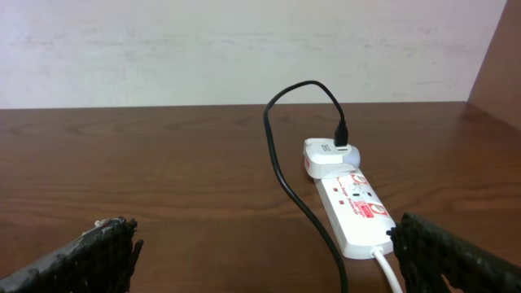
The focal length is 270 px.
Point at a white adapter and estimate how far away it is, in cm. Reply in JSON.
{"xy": [361, 220], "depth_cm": 28.7}
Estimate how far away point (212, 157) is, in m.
0.433
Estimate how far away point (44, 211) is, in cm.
33.5
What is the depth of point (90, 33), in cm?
52.5
